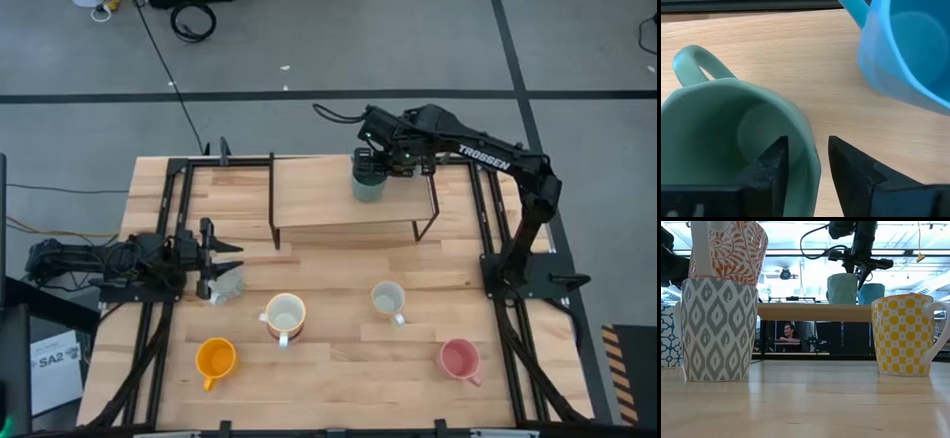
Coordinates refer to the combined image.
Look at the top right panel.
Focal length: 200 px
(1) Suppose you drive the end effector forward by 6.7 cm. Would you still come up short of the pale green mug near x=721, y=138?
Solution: no
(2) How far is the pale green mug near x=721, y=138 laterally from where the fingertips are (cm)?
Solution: Should be 6.5 cm left.
